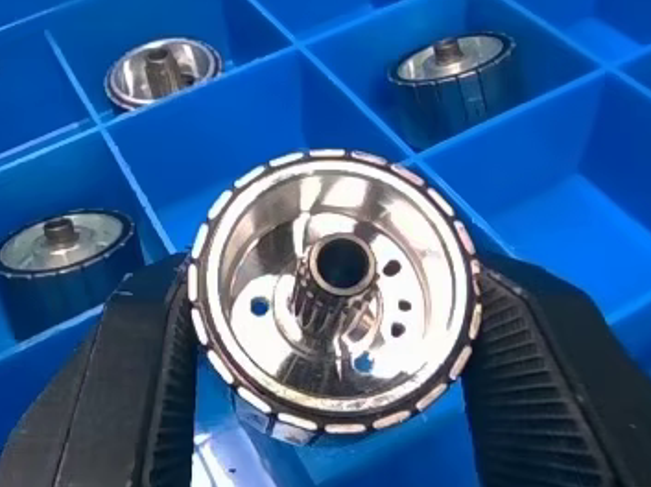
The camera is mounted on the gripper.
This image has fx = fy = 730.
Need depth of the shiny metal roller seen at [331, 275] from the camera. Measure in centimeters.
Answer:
9.0
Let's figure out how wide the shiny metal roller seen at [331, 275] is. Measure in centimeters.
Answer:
3.4
